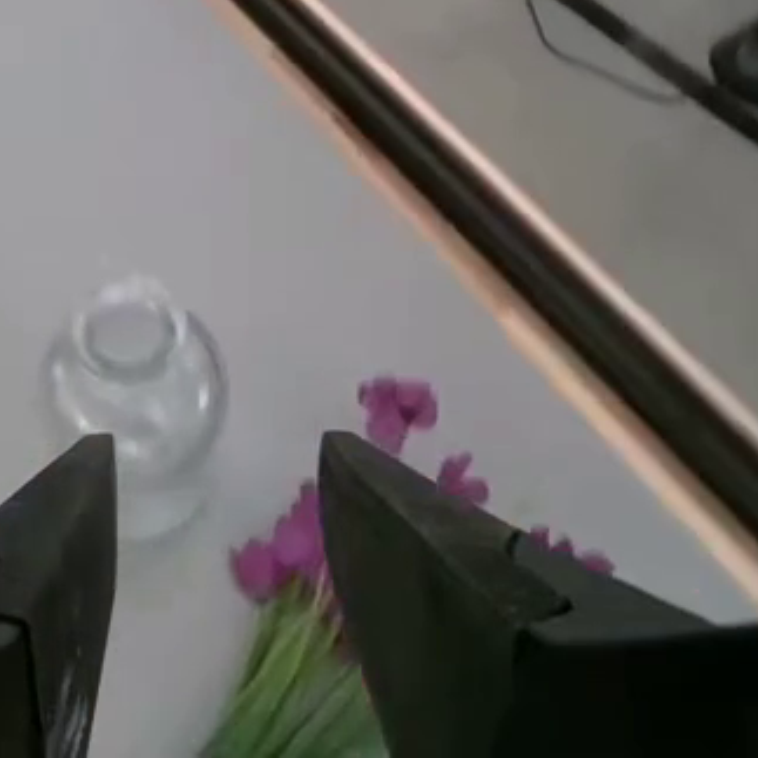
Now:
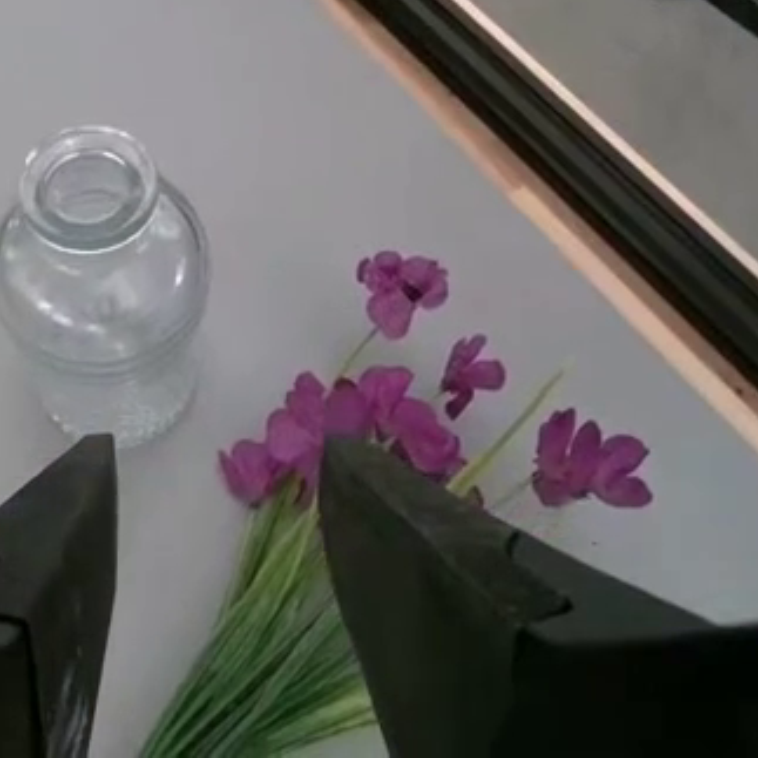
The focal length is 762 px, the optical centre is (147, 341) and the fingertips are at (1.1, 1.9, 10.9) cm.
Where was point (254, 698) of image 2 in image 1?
out of view
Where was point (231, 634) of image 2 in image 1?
[235, 723]
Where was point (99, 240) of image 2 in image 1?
[135, 375]
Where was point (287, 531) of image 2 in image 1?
[291, 626]
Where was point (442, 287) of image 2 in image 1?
[433, 408]
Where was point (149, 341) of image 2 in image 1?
[172, 458]
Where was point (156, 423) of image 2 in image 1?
[172, 521]
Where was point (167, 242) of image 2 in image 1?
[193, 374]
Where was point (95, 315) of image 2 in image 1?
[127, 435]
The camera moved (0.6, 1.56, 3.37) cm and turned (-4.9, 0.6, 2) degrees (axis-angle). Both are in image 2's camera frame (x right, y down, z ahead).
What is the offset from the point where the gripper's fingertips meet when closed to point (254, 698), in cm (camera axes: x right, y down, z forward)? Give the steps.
Match in image 1: out of view, so can't triangulate
Estimated depth ≈ 24.7 cm
Right of the camera = (x - centre x) × depth / focal length = (254 - 147) × 24.7 / 762 = 3.5 cm
Down from the camera = (y - centre y) × depth / focal length = (698 - 341) × 24.7 / 762 = 11.6 cm
Offset = (right, down, depth) - fingertips = (3.5, 11.6, 24.7) - (1.1, 1.9, 10.9) = (2.4, 9.7, 13.8) cm
Would closing now pinch that exact spot? no
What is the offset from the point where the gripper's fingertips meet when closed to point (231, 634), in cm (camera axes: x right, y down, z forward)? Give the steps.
Match in image 1: (235, 723)
Lens distortion: small
Without the rotation = (235, 723) rotated by (4.9, -0.6, -2) degrees = (235, 641)
Disparity in y = 641 - 634 = 7 px, too small to triangulate
Estimated depth ≈ 25.6 cm
Right of the camera = (x - centre x) × depth / focal length = (231 - 147) × 25.6 / 762 = 2.8 cm
Down from the camera = (y - centre y) × depth / focal length = (634 - 341) × 25.6 / 762 = 9.8 cm
Offset = (right, down, depth) - fingertips = (2.8, 9.8, 25.6) - (1.1, 1.9, 10.9) = (1.7, 7.9, 14.7) cm
Would closing now pinch that exact spot? no
